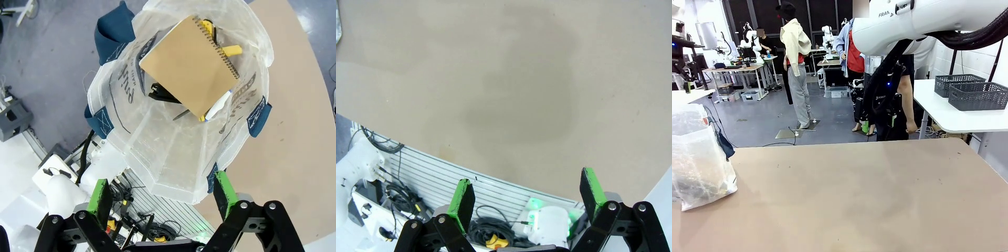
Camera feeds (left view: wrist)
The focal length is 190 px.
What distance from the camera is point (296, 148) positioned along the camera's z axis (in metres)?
0.493

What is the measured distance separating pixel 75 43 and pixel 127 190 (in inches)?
52.17

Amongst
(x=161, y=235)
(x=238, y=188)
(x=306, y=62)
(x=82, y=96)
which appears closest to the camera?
(x=306, y=62)

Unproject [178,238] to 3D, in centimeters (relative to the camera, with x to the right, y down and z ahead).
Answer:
(7.1, 71.4, 109.7)

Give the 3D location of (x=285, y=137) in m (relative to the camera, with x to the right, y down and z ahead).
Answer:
(0.348, 0.028, 0.489)

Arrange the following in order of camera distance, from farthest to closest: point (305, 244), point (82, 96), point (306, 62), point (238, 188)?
point (82, 96) → point (305, 244) → point (238, 188) → point (306, 62)

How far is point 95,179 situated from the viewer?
25.19 inches

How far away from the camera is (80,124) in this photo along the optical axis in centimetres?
182.3

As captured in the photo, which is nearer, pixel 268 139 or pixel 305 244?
pixel 268 139

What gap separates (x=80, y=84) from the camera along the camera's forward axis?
160.1cm

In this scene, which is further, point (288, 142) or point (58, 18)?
point (58, 18)

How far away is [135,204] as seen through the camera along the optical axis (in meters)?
1.026

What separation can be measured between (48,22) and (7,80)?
4.043 ft

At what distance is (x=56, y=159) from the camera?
93.7 centimetres

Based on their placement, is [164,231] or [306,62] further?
[164,231]

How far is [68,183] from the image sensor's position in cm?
54.3

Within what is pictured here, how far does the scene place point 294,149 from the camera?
0.496 meters

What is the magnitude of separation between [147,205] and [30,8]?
7.192ft

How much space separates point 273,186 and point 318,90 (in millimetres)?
360

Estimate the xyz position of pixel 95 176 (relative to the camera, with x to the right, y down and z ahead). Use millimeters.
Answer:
(-264, 175, 643)

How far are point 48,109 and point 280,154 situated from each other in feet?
7.190

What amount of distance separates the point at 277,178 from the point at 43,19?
2.186 m

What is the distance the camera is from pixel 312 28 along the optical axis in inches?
35.76
